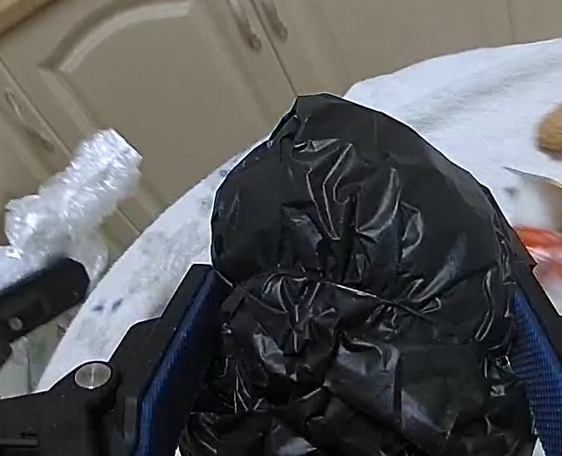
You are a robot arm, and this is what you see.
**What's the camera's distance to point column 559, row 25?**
81.4 cm

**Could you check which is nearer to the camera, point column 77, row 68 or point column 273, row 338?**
point column 273, row 338

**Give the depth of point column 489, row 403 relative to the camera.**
9.1 cm

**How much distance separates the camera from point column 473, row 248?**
10.3 cm

